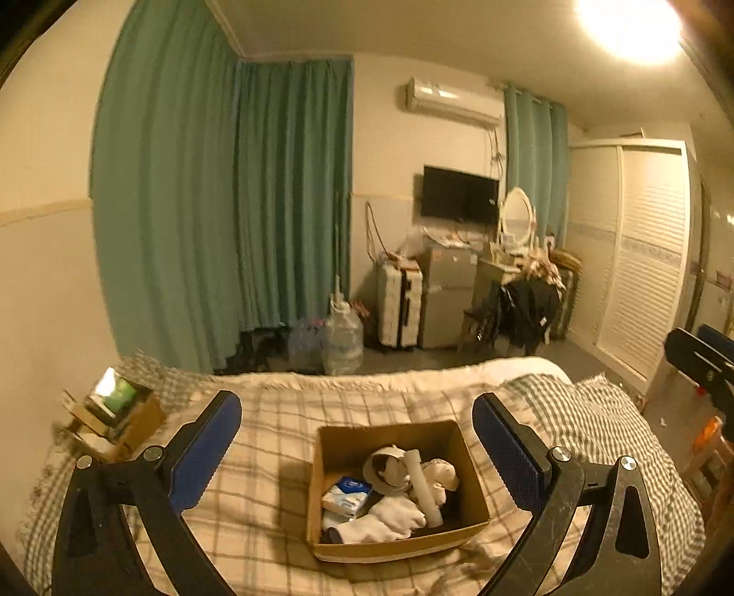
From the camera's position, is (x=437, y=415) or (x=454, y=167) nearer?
(x=437, y=415)

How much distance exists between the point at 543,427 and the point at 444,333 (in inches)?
69.89

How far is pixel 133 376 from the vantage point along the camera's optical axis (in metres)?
0.567

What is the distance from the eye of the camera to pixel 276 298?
2358 millimetres

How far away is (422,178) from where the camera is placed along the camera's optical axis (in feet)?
6.893

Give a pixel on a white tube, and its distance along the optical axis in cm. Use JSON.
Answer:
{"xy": [424, 486], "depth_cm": 33.2}

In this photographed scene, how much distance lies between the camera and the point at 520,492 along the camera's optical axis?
0.064 m

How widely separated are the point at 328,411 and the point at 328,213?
6.300 ft

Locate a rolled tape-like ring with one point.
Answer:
(383,470)

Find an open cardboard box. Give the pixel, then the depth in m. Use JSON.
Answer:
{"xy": [462, 467], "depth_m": 0.352}

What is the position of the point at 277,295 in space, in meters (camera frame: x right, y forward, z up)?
(-0.682, 2.360, 0.154)

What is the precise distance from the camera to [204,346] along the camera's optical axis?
1.509 meters

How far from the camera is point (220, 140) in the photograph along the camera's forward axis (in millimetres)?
1514

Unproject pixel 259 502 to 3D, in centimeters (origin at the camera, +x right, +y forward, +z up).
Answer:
(-13.5, 31.2, -26.3)

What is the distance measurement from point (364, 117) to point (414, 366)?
2.015 m

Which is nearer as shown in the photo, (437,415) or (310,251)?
(437,415)

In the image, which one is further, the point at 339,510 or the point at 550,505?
the point at 339,510

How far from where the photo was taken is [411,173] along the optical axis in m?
2.082

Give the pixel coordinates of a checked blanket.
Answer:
[610, 412]

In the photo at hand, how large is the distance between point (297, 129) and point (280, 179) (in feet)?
1.524

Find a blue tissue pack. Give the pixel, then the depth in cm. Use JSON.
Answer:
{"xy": [346, 497], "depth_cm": 34.2}

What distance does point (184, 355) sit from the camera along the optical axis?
122.3 centimetres

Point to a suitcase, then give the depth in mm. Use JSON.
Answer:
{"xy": [399, 305], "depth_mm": 1995}
